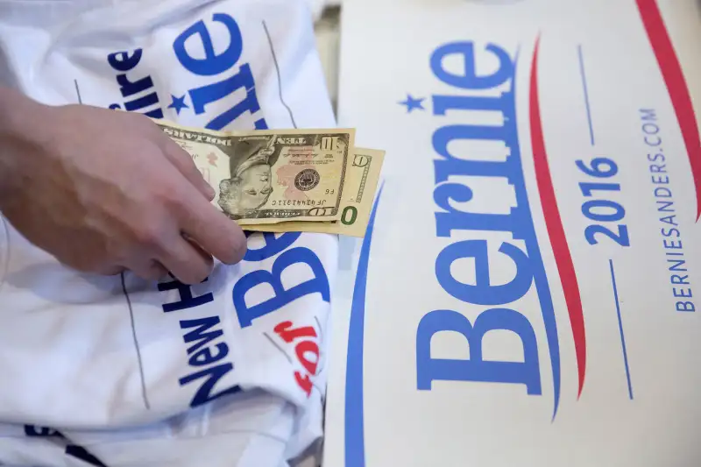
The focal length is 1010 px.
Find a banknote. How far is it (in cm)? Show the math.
Position in the image: (271, 171)
Endpoints: (157, 123), (344, 183)
Span in pixels = sqrt((344 - 157)^2 + (183 - 123)^2) = 196 px
True span ≈ 14.8 cm
Depth = focal length * true span / span in pixels = 1010 * 14.8 / 196 = 76.3 cm
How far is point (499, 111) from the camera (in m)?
0.826
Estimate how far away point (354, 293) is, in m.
0.735
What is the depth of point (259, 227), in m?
0.727
